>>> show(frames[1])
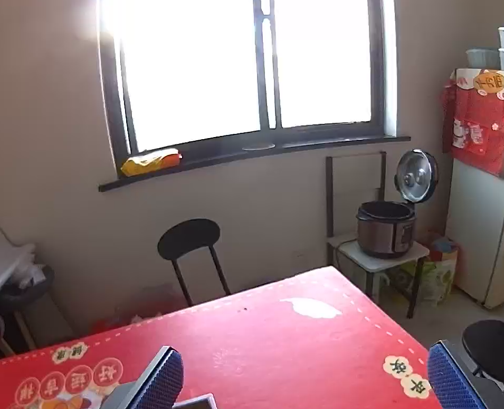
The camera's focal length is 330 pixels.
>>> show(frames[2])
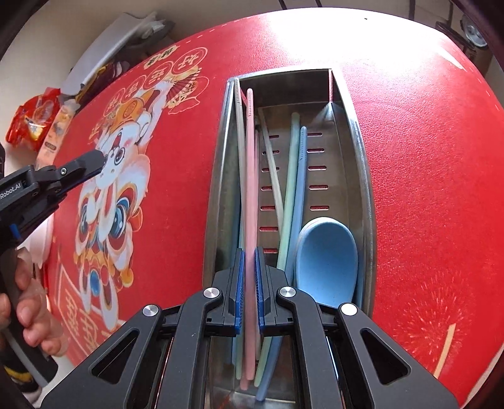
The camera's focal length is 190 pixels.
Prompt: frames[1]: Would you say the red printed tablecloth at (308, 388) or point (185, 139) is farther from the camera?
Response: Point (185, 139) is further away.

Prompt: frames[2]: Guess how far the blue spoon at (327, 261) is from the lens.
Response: Around 10 cm.

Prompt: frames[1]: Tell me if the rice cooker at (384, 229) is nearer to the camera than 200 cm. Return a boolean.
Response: true

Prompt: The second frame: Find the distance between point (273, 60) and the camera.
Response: 19 cm.

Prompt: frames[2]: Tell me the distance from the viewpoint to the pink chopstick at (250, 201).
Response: I'd estimate 13 cm.

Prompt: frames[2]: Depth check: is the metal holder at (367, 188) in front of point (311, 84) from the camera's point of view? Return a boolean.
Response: true

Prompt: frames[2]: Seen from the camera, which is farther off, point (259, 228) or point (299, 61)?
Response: Point (299, 61) is further away.

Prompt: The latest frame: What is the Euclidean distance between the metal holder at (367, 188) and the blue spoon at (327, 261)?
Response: Best guess: 4 cm.

